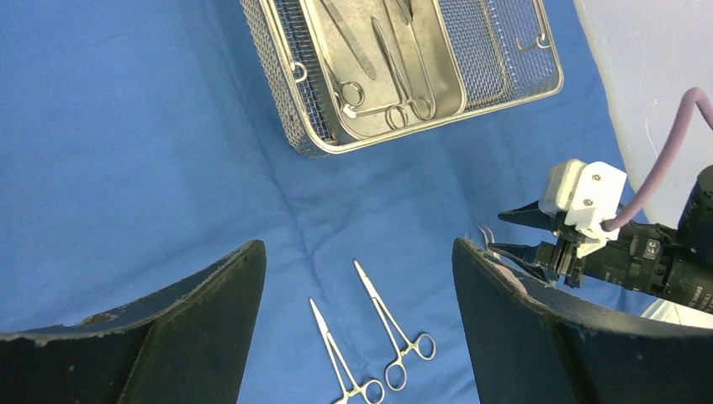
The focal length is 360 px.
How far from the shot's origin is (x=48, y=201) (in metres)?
0.260

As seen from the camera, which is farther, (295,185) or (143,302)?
(295,185)

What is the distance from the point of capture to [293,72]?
0.934 ft

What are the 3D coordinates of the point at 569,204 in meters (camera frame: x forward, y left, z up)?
(0.260, -0.149, -0.001)

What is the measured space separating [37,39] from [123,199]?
130 millimetres

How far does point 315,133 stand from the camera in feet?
0.939

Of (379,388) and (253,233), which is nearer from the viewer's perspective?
(253,233)

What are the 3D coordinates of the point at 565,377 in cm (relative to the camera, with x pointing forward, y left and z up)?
(6.6, -3.7, -3.2)

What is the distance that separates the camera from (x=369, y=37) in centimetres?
38.9

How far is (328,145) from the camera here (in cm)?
28.8

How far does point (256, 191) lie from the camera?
327mm

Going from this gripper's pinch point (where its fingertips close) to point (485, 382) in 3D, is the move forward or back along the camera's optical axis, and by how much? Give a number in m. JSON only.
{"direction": "back", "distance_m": 0.040}

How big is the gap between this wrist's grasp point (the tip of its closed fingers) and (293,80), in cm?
18.3

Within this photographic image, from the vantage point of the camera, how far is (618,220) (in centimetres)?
24.2

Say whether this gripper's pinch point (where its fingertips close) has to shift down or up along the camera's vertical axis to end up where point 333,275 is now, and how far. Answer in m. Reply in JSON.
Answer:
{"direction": "down", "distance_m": 0.052}

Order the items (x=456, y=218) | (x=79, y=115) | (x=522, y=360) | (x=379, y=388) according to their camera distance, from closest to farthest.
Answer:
1. (x=522, y=360)
2. (x=79, y=115)
3. (x=379, y=388)
4. (x=456, y=218)

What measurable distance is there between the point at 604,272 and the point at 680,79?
0.429m

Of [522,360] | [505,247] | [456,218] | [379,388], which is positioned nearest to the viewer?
[522,360]

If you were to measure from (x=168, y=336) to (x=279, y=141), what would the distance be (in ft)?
0.931

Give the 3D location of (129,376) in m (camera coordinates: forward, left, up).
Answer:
(0.061, 0.040, -0.030)

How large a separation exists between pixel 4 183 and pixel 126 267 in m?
0.096

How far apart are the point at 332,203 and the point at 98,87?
0.213 m

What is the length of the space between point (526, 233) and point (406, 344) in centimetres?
22.7

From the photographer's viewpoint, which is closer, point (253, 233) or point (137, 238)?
point (137, 238)

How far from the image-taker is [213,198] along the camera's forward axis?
12.21 inches

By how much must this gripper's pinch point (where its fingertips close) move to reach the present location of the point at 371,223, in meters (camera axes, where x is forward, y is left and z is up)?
(0.228, -0.011, -0.002)

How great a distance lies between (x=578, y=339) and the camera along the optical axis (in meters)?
0.062
